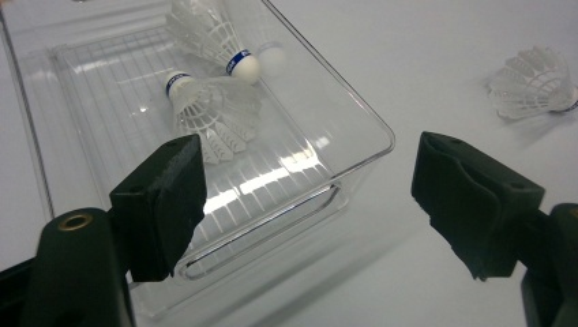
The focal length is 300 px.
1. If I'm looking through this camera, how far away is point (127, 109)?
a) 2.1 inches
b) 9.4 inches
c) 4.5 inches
b)
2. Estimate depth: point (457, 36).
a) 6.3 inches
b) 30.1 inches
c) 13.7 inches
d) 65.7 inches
c)
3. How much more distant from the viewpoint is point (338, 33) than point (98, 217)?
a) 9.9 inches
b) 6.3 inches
a)
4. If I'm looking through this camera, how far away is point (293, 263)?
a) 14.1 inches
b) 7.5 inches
b)
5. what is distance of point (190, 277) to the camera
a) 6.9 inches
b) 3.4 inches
a)
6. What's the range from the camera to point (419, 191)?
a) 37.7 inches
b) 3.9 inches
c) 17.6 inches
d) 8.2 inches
b)
